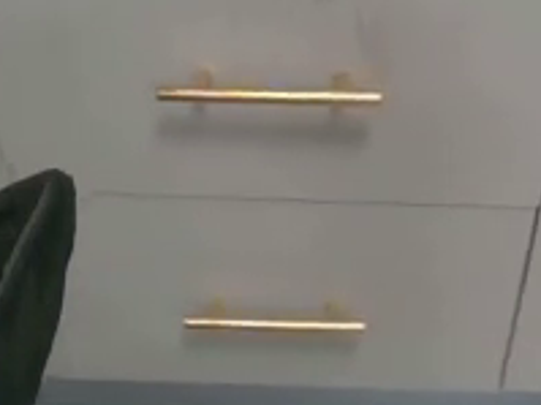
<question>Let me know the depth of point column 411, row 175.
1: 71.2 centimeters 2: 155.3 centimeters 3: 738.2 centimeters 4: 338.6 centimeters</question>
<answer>1</answer>
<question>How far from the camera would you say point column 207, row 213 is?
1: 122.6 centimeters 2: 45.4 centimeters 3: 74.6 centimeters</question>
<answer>3</answer>
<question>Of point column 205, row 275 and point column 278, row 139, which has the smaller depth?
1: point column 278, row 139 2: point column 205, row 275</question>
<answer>1</answer>
